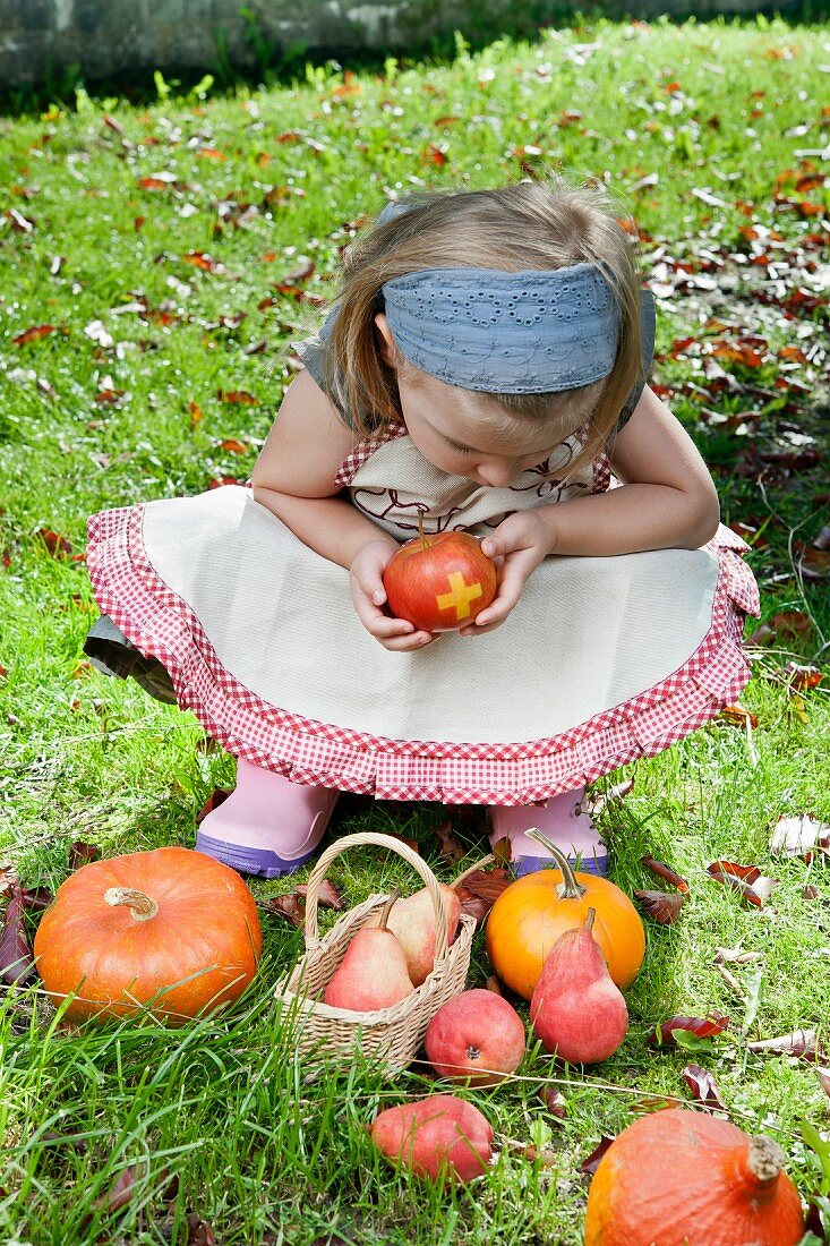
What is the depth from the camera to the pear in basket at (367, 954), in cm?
199.2
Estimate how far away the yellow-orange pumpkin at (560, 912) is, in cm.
214.5
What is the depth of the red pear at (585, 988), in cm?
198.4
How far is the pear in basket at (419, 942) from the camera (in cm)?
210.0
